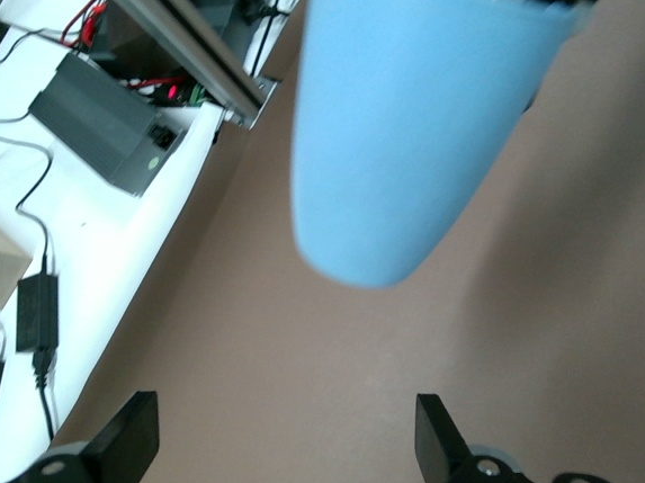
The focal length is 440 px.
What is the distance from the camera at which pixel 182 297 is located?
539 mm

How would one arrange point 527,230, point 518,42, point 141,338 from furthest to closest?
point 141,338
point 527,230
point 518,42

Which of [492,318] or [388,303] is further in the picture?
[388,303]

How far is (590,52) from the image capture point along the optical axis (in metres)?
0.446

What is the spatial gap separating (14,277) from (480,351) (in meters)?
0.645

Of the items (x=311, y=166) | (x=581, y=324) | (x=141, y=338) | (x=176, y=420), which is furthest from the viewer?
(x=141, y=338)

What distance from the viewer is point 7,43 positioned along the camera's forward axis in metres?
0.813

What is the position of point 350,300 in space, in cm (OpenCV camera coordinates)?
(3.0, 6.2, 46.6)

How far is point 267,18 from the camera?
0.604 m

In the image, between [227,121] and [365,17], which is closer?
[365,17]

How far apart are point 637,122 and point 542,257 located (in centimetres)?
15.8

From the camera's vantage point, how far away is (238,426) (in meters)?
0.474

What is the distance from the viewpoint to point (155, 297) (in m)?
0.552

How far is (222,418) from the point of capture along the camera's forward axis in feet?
1.582

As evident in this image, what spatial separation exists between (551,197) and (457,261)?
0.355ft

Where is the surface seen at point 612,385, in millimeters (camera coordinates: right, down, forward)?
(246, 122, 371)

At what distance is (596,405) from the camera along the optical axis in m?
0.371

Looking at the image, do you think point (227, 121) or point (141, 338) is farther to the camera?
point (227, 121)

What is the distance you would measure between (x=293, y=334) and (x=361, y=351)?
79 mm

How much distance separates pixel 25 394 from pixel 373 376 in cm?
48.5

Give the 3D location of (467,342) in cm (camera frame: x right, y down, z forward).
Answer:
(13.8, 9.6, 41.7)

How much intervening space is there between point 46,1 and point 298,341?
2.678 feet

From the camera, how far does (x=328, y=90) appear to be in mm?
150
